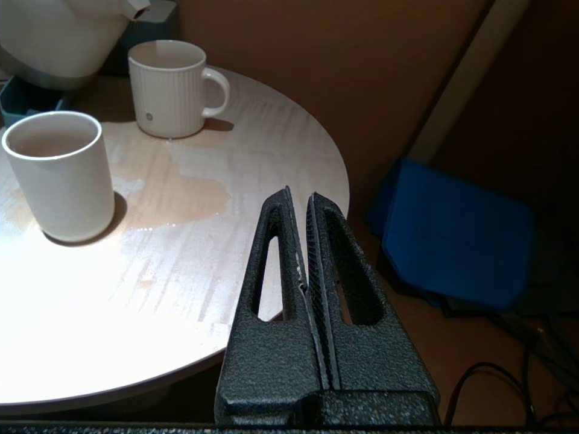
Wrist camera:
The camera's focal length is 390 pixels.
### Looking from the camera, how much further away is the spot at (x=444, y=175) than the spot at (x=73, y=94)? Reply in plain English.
With the spot at (x=73, y=94) set to zero depth, the spot at (x=444, y=175) sits at 252 mm.

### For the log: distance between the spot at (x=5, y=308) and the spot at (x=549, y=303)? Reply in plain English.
The actual distance between the spot at (x=5, y=308) and the spot at (x=549, y=303) is close to 855 mm.

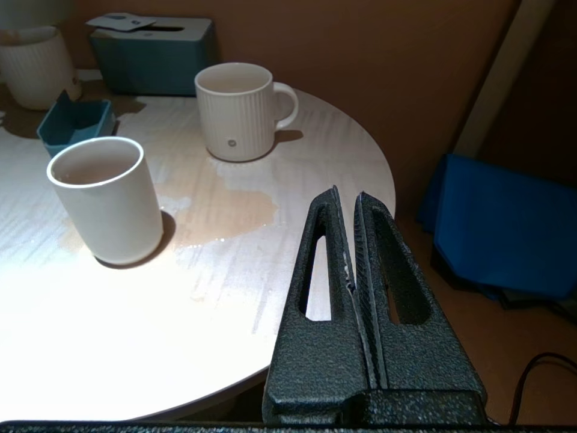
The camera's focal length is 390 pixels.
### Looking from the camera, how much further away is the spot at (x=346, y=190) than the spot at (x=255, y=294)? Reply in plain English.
With the spot at (x=255, y=294) set to zero depth, the spot at (x=346, y=190) sits at 106 mm.

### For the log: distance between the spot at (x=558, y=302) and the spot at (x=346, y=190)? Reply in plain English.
The actual distance between the spot at (x=558, y=302) and the spot at (x=346, y=190) is close to 498 mm.

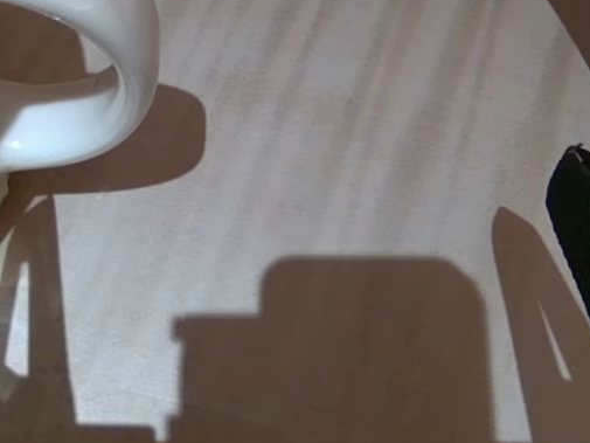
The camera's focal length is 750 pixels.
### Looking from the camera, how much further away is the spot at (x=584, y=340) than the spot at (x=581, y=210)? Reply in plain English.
With the spot at (x=581, y=210) set to zero depth, the spot at (x=584, y=340) sits at 70 mm.

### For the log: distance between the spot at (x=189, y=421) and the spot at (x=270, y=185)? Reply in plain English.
The actual distance between the spot at (x=189, y=421) and the spot at (x=270, y=185) is close to 60 mm.

